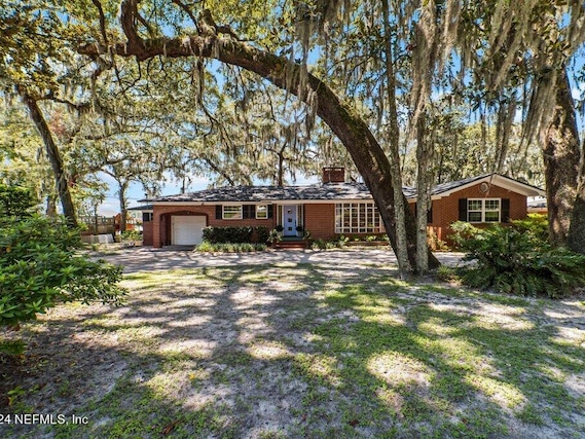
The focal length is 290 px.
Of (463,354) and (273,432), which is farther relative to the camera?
(463,354)

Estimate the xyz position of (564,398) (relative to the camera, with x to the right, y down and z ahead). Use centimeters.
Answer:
(224, 147, 233)

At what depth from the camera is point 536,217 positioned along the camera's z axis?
42.9 feet

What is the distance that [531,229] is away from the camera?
12.1 metres

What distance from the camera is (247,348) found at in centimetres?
336

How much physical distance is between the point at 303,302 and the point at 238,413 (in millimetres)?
2921

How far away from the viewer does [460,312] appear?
4.49 meters

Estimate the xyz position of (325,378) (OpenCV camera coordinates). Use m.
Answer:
(0.31, 1.48, 2.69)

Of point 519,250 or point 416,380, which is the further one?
point 519,250

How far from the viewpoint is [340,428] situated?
210 centimetres

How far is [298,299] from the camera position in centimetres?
532

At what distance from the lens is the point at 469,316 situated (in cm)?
430

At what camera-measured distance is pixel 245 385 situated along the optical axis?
8.60 feet

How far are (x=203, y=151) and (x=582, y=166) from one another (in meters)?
19.3

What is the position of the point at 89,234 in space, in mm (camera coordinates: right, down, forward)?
(-13951, 1063, 20338)

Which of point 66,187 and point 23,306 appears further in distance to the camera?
point 66,187

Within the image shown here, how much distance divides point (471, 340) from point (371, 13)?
6.94m

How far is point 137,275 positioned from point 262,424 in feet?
24.0

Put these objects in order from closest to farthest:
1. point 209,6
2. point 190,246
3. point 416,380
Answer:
point 416,380, point 209,6, point 190,246

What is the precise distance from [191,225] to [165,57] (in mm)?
11648

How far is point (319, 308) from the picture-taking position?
4.74m

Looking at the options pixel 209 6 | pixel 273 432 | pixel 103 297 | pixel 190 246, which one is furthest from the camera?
pixel 190 246

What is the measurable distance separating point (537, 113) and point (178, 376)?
6.92 metres
